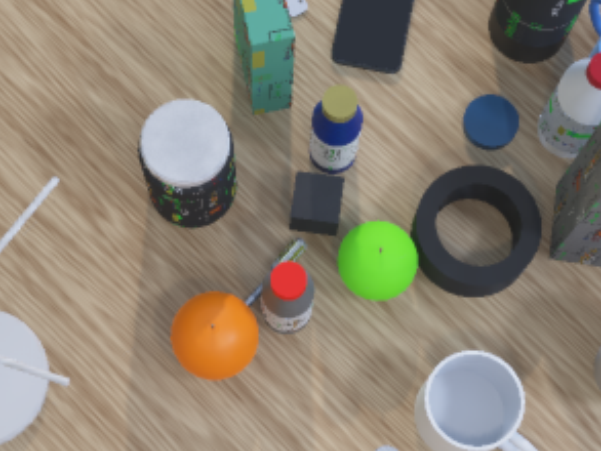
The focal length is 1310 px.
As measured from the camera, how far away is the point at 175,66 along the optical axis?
1252 millimetres

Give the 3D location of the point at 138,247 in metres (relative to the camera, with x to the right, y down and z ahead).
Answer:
(-0.149, 0.020, 1.203)

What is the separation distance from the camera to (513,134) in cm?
122.8

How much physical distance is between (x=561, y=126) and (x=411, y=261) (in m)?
0.184

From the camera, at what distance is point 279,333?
118.2cm

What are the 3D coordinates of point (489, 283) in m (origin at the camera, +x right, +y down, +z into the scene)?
(0.165, 0.051, 1.152)

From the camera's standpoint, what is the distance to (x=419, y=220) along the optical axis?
116.6 cm

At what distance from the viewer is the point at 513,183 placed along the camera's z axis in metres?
1.177

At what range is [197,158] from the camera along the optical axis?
1.085m

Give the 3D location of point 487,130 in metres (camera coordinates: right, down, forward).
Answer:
(0.175, -0.089, 1.229)

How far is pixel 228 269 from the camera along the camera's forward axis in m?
1.199

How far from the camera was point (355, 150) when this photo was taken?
1.196 meters

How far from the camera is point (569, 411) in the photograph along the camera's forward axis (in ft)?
3.845
